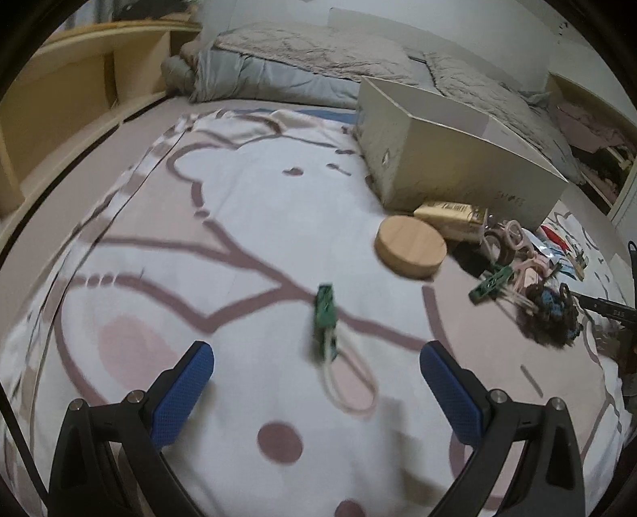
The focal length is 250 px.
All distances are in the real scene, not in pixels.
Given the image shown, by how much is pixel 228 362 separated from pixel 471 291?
198mm

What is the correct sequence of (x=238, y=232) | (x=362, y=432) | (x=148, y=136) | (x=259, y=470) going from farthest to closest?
(x=148, y=136) → (x=238, y=232) → (x=362, y=432) → (x=259, y=470)

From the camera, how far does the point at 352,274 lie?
19.1 cm

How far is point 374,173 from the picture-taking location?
0.311 m

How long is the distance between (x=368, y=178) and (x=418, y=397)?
26.8 centimetres

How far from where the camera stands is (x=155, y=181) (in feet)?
0.717

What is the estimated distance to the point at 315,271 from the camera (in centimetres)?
18.8

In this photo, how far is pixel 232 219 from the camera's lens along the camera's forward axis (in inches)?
8.29

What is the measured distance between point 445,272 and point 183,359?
213 millimetres

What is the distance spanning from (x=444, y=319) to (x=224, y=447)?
172 mm

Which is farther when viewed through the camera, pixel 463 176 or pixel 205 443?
pixel 463 176

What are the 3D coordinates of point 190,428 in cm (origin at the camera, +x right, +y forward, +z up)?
(-6.6, 9.3, -8.7)

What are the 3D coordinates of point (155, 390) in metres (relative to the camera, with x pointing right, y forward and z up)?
(-0.058, 0.064, -0.046)

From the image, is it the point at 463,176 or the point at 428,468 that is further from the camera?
the point at 463,176

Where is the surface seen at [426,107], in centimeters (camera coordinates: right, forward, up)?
(21.5, 39.4, 30.4)

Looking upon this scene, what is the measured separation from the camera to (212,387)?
4.46 inches

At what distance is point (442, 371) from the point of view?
0.082 metres

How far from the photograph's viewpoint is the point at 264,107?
54.3cm

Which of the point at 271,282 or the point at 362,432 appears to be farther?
the point at 271,282

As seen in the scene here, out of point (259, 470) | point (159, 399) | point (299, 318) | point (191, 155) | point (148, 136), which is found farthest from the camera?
point (148, 136)

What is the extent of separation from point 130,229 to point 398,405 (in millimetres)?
245

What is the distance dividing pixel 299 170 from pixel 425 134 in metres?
0.160

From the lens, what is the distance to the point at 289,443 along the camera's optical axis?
10.0 cm
